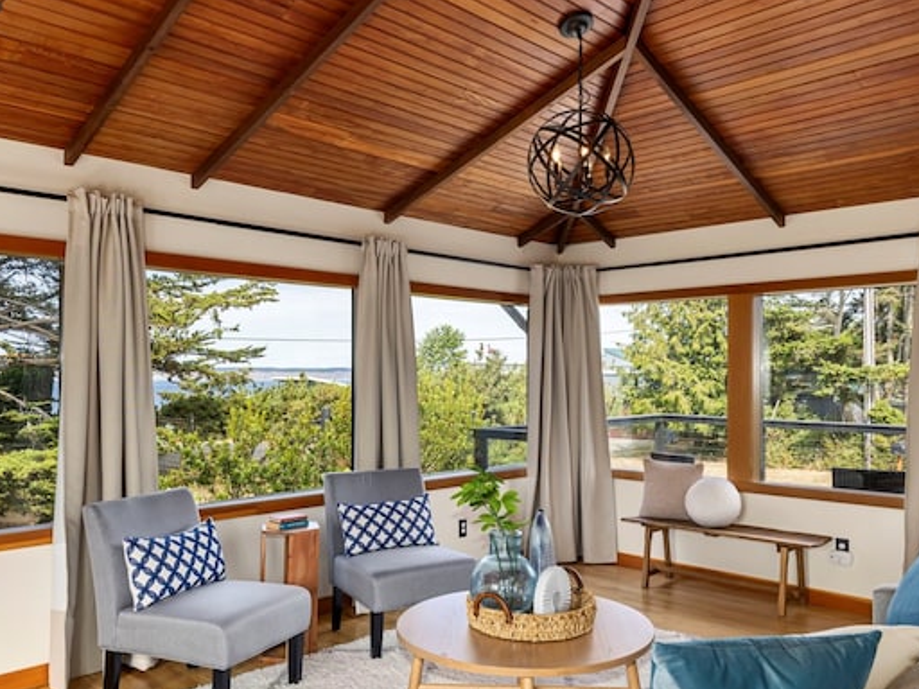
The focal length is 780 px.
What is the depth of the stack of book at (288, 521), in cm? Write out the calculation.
Edge pixels: (267, 525), (309, 519)
Real size ≈ 22.0 cm
Size in pixels = √((309 − 267)² + (525 − 519)²) = 42 px
Distance = focal length × real size ÷ size in pixels = 780 × 22.0 ÷ 42 = 408.6 cm
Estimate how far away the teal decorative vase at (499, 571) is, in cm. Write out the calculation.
Edge pixels: (513, 531), (513, 612)
Real size ≈ 32.6 cm
Size in pixels = 612 − 531 = 81 px
Distance = focal length × real size ÷ size in pixels = 780 × 32.6 ÷ 81 = 313.9 cm
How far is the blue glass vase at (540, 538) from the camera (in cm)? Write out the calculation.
Edge pixels: (536, 510), (543, 571)
Real size ≈ 26.0 cm
Size in pixels = √((543 − 536)² + (571 − 510)²) = 61 px
Distance = focal length × real size ÷ size in pixels = 780 × 26.0 ÷ 61 = 332.5 cm
